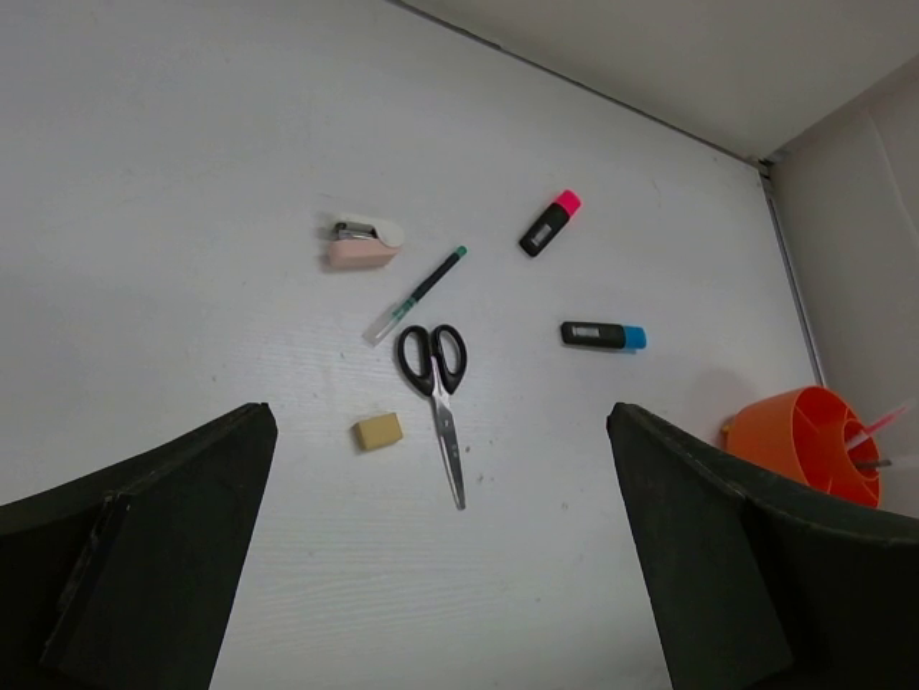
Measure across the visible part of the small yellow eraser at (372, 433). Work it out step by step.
Real size ~ 3.3 cm
Edge pixels: (358, 438), (399, 426)
Apparent size = sqrt((399 - 358)**2 + (438 - 426)**2) = 43 px
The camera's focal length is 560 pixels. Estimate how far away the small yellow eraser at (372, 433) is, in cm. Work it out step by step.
Depth = focal length * real size / apparent size = 560 * 3.3 / 43 = 43.0 cm
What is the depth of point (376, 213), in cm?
50.9
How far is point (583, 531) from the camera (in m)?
0.506
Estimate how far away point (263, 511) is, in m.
0.382
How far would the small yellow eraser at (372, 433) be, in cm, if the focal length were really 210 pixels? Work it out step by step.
Depth = focal length * real size / apparent size = 210 * 3.3 / 43 = 16.1 cm
